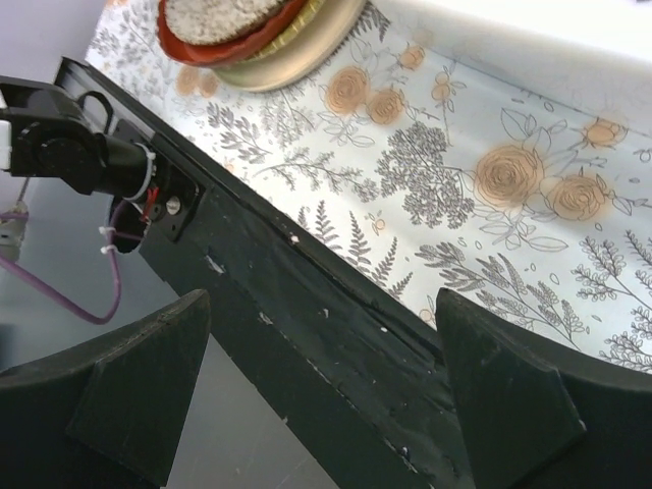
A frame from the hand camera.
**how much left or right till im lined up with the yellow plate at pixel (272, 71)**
Approximately 4.7 centimetres to the left.

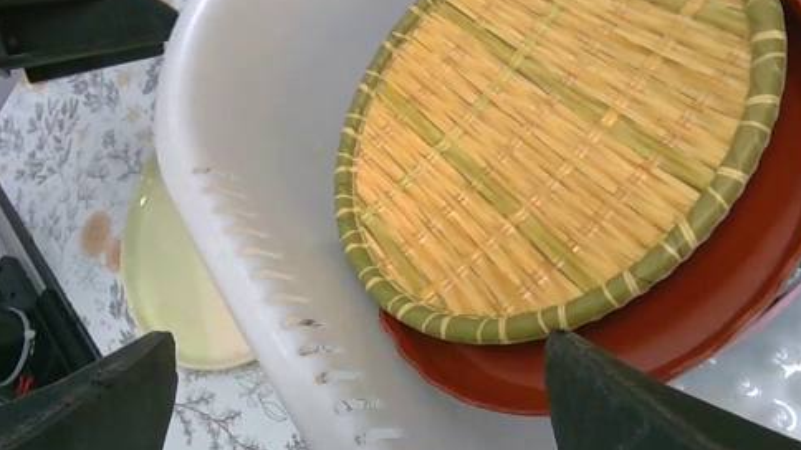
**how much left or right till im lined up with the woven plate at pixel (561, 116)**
Approximately 7.3 centimetres to the right.

